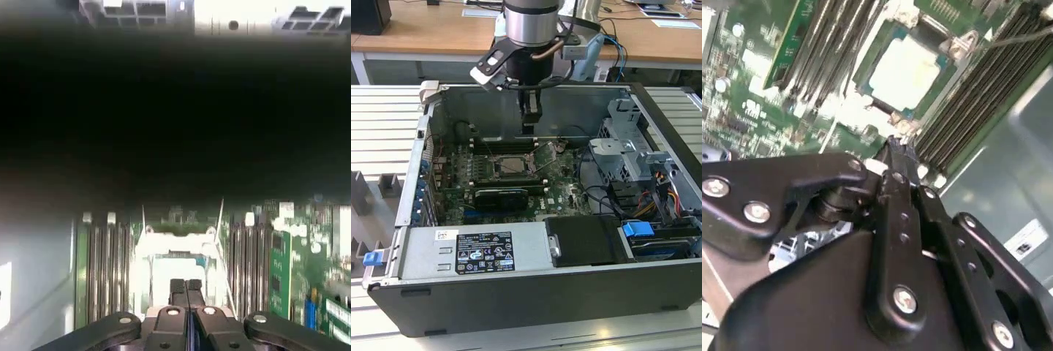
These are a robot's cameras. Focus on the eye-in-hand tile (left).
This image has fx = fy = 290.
nearer item, pixel (6, 246) vs pixel (311, 46): Pixel (6, 246).
point-to-point distance pixel (138, 193)–pixel (288, 272): 0.137 m.
pixel (288, 272) camera range: 0.223 m.
